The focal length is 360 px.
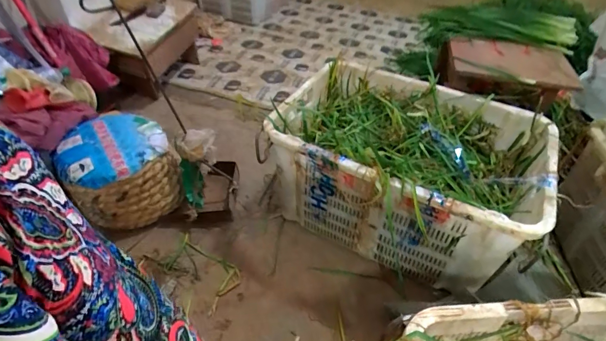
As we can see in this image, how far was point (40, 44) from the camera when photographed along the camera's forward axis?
1260mm

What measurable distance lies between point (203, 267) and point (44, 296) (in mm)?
917

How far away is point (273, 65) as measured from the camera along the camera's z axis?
2.140 meters

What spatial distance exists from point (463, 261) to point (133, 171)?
0.915 metres

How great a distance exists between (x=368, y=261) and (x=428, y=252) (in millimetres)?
214

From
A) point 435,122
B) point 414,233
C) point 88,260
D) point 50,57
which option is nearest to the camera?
point 88,260

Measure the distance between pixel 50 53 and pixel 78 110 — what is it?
331 mm

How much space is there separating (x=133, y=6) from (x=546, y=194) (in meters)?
1.722

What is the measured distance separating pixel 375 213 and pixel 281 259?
1.168 ft

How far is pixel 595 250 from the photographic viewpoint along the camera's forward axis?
3.386 feet

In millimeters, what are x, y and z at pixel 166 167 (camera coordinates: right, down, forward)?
(-430, -8, 1134)

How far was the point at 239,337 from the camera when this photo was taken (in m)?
0.890

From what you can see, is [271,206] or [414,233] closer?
[414,233]

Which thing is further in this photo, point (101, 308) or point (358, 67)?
point (358, 67)

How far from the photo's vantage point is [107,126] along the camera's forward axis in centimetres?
112.8

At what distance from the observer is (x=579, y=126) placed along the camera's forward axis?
4.328ft

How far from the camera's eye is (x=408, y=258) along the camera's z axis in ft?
3.209

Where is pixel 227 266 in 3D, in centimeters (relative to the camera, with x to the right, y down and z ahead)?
(-22.1, 28.1, 105.7)

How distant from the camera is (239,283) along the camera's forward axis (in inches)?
39.97

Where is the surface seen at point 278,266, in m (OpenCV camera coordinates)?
(-0.074, 0.294, 1.112)

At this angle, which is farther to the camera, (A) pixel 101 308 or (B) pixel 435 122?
(B) pixel 435 122

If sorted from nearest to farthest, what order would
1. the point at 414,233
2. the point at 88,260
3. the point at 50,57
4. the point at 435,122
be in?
the point at 88,260 < the point at 414,233 < the point at 435,122 < the point at 50,57

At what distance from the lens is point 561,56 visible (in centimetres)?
122.9
